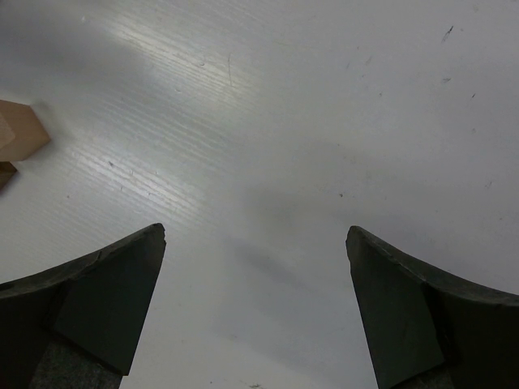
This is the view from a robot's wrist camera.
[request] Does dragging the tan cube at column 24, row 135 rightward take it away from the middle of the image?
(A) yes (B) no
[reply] (B) no
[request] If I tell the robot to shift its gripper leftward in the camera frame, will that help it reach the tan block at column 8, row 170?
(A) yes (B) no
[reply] (A) yes
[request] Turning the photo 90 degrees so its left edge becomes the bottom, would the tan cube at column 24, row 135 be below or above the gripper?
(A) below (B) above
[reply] (A) below
